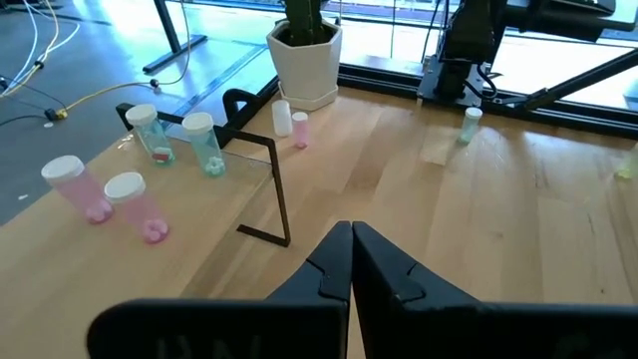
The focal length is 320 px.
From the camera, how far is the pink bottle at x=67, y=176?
25.6 cm
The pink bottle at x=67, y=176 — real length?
6.6 cm
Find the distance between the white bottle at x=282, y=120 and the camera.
59.4 cm
